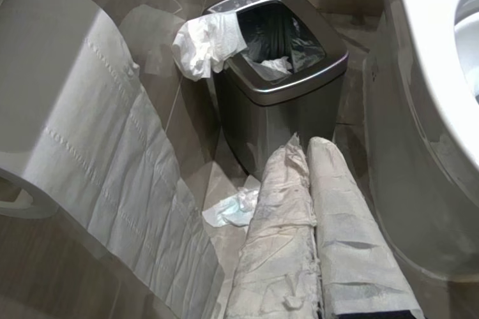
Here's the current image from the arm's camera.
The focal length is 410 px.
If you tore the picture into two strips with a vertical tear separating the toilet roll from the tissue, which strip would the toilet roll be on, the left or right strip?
Left.
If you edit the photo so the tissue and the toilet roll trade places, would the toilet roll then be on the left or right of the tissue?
Right.
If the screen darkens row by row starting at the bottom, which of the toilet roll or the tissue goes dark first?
The toilet roll.
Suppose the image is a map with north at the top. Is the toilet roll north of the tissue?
No.
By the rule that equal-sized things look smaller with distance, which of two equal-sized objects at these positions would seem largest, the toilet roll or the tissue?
The toilet roll.
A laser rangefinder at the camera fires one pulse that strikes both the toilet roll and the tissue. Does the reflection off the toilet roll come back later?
No.
